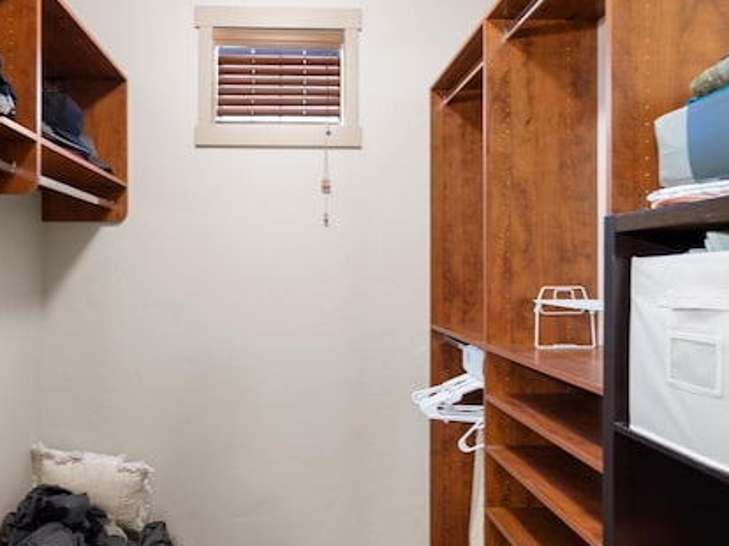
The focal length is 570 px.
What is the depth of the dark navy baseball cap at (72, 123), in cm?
193.3
